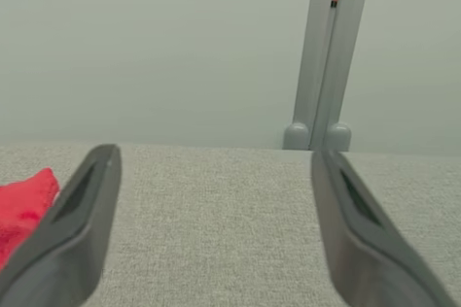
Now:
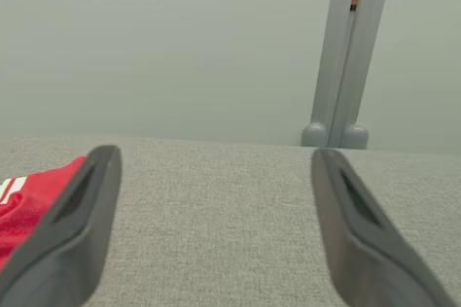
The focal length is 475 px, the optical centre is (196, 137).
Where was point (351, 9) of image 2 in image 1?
[332, 5]
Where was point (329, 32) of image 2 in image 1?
[309, 30]
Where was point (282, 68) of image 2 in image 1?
[262, 67]
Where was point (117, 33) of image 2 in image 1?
[91, 33]
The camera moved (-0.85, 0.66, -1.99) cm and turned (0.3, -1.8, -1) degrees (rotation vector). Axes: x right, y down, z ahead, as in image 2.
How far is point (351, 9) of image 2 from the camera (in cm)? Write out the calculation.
Match in image 1: (332, 5)
Lens distortion: small
Corrected for the turn = (332, 5) rotated by (-0.3, 1.8, 1) degrees = (350, 9)
Disparity in x = 350 - 351 = -1 px, too small to triangulate
Depth ~ 68.9 cm
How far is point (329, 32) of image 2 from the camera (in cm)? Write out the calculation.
Match in image 1: (309, 30)
Lens distortion: small
Corrected for the turn = (309, 30) rotated by (-0.3, 1.8, 1) degrees = (327, 34)
Disparity in x = 327 - 329 = -2 px, too small to triangulate
Depth ~ 69.8 cm
